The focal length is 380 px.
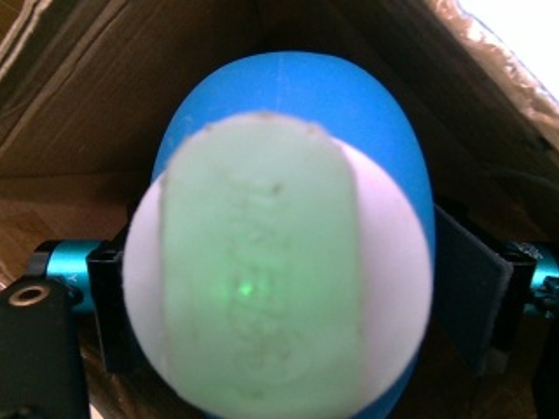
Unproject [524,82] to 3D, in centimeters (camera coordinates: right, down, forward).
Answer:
(3.8, -2.0, 6.1)

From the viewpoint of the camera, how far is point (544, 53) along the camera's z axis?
0.713 ft

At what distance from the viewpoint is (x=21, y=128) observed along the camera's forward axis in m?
0.088

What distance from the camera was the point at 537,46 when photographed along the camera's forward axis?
0.712 ft

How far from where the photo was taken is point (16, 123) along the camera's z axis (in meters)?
0.085

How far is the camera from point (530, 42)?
8.55 inches

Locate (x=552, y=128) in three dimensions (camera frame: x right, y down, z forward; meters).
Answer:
(0.044, -0.013, 0.063)

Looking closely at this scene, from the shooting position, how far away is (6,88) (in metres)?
0.074

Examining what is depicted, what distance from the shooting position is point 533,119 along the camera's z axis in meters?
0.063

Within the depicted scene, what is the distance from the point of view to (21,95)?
3.12 inches
